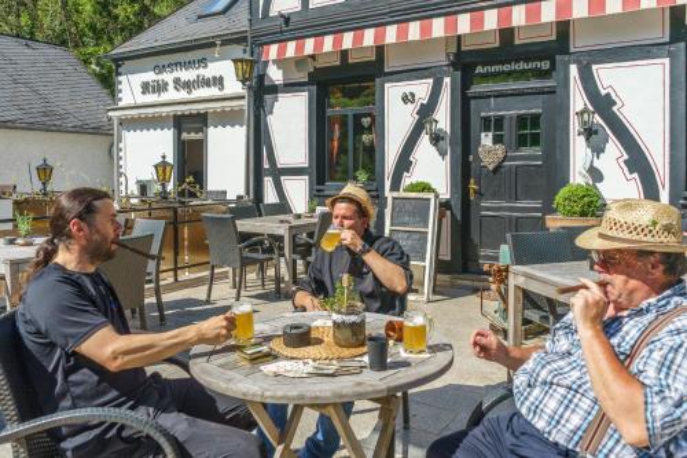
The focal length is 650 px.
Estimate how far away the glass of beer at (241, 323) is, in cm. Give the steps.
Edges: (242, 302), (244, 345)
Real size ≈ 16.5 cm
Apparent size = √((244 - 242)² + (345 - 302)²) = 43 px
Depth = focal length × real size / apparent size = 650 × 16.5 / 43 = 249.4 cm
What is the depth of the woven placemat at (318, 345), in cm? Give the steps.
Edges: (269, 346), (366, 346)
Real size ≈ 35.9 cm
Apparent size = 366 - 269 = 97 px
Depth = focal length × real size / apparent size = 650 × 35.9 / 97 = 240.6 cm
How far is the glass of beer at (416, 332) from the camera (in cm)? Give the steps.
Edges: (417, 311), (415, 354)
Real size ≈ 16.0 cm
Apparent size = √((417 - 415)² + (354 - 311)²) = 43 px
Depth = focal length × real size / apparent size = 650 × 16.0 / 43 = 241.9 cm
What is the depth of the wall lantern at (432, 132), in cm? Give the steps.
Edges: (426, 118), (439, 142)
Real size ≈ 34.9 cm
Apparent size = √((439 - 426)² + (142 - 118)²) = 27 px
Depth = focal length × real size / apparent size = 650 × 34.9 / 27 = 840.2 cm
